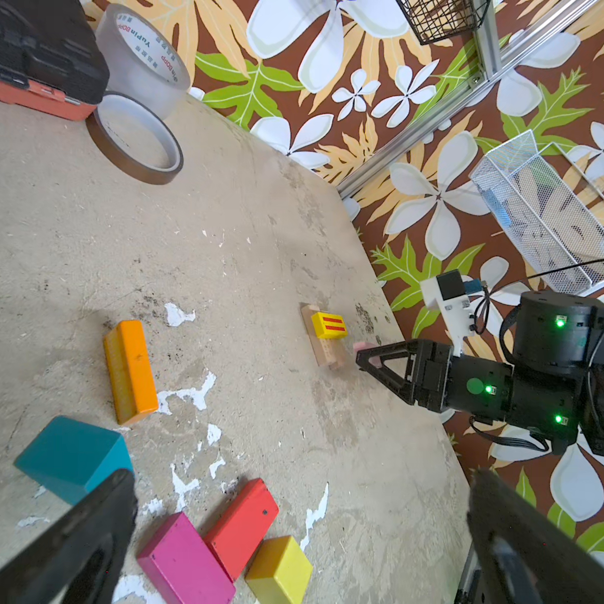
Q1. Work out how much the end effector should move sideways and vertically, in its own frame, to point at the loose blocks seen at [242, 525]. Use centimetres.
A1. The gripper should go 4.0 cm to the left and 15.3 cm down.

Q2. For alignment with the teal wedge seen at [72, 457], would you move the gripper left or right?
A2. I'd say left.

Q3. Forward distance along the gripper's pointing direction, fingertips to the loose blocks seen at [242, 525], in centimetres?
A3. 8.5 cm.

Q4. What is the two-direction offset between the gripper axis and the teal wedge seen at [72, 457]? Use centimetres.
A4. Aligning the claw with the teal wedge seen at [72, 457] in the tool frame takes 12.0 cm to the left and 6.2 cm down.

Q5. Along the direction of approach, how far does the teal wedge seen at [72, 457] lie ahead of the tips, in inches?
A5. Estimated 2.5 in.

